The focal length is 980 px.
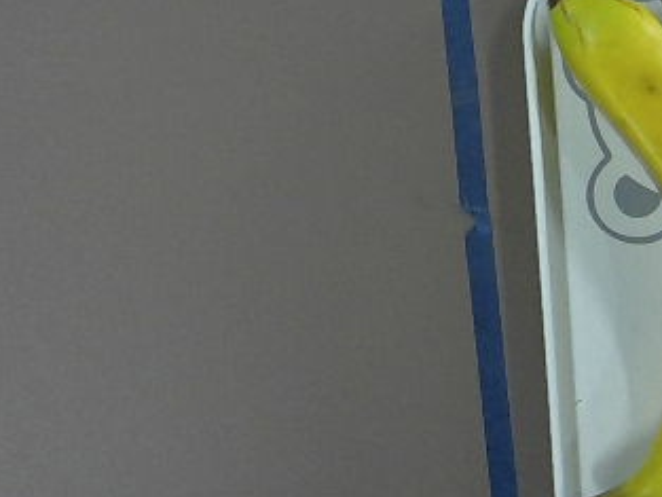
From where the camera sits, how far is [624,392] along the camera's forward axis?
36.7 cm

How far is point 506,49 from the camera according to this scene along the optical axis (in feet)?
1.151

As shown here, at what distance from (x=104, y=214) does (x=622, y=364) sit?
0.198m

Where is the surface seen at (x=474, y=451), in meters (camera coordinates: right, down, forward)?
(0.053, 0.074, 0.373)

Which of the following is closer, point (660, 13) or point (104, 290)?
point (660, 13)

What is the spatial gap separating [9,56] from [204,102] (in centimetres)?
7.5

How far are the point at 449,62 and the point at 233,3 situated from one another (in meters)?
0.081

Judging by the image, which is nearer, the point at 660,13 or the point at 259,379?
the point at 660,13

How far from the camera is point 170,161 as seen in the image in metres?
0.361

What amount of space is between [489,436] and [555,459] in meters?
0.024

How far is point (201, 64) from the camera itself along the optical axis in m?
0.355

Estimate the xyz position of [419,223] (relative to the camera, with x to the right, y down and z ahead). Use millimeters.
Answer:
(32, -9, 361)

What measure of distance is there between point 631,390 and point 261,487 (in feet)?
0.462

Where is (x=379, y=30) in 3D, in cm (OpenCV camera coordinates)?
(1.8, -7.9, 35.1)

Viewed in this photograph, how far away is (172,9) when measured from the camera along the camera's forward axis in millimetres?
352

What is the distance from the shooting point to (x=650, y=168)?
35.2 centimetres

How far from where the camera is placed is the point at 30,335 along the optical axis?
0.374 metres

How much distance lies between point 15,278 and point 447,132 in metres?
0.170

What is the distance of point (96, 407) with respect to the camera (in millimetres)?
377

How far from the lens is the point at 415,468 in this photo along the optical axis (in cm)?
37.5
